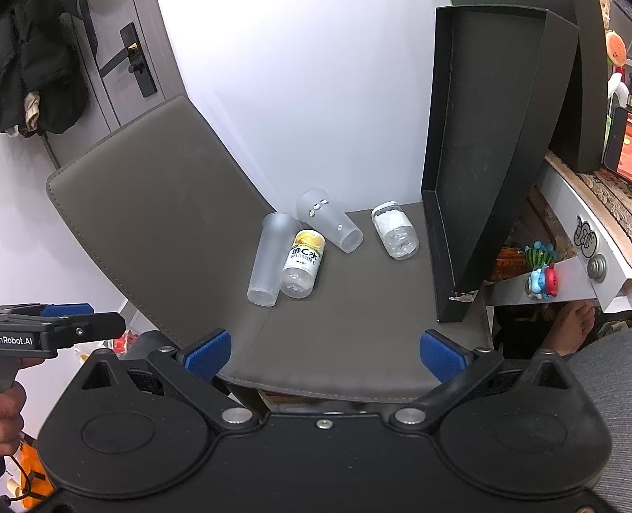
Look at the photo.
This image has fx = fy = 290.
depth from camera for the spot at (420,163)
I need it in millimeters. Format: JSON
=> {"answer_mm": 620}
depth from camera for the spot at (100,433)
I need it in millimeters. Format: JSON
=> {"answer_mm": 41}
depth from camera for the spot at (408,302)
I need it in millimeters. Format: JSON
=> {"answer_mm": 491}
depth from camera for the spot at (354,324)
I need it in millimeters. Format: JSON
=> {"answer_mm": 488}
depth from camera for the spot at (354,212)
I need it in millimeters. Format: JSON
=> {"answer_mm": 715}
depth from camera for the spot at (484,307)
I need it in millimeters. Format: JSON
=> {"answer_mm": 444}
